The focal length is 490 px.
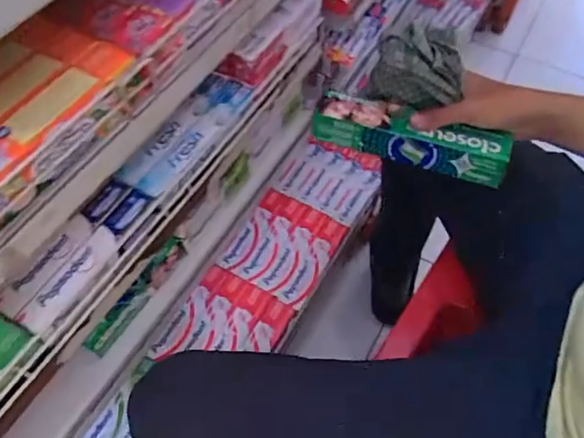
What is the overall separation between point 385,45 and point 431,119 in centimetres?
8.9

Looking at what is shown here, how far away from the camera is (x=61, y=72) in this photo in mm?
362

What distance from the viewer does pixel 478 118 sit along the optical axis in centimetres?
48.0

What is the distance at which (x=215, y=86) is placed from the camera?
1.874ft

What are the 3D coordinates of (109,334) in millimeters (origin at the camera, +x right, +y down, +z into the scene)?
(-222, 141, 591)

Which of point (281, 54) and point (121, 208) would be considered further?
point (281, 54)

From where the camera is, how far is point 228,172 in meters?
0.68

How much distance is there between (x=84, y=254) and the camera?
1.529 ft

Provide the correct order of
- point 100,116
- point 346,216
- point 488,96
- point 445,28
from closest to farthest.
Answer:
1. point 100,116
2. point 488,96
3. point 346,216
4. point 445,28

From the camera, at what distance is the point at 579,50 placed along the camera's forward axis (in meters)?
1.58

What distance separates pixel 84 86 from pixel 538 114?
40.7 cm

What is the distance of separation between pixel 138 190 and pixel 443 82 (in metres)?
0.33

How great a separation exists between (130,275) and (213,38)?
0.25 meters

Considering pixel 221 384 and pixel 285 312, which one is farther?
pixel 285 312

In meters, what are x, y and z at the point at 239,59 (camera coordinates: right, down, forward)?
(-0.059, -0.182, 0.553)

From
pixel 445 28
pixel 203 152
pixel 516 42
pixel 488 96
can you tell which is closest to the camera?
pixel 488 96

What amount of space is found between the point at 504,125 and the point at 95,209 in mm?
416

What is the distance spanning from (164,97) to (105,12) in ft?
0.27

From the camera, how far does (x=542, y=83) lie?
5.045ft

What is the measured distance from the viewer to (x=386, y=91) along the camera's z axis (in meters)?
0.51

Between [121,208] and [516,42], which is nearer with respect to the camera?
[121,208]

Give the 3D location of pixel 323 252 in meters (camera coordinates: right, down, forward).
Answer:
(0.062, 0.065, 0.944)

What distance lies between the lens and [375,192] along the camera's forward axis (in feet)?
3.30
